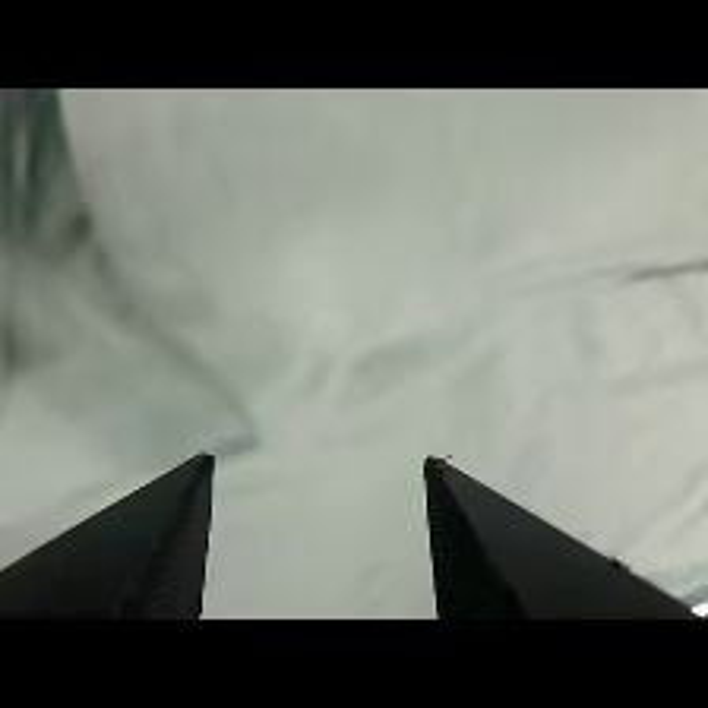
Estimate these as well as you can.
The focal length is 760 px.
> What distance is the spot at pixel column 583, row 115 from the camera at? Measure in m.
0.231 meters
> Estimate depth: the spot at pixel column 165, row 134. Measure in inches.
6.8 inches
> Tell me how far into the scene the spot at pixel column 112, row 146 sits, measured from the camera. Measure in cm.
16.9 centimeters
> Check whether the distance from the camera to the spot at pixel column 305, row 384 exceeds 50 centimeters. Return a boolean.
False
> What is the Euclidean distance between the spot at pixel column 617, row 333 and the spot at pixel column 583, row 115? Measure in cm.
9.9 centimeters
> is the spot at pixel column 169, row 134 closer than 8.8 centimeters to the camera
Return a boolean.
False
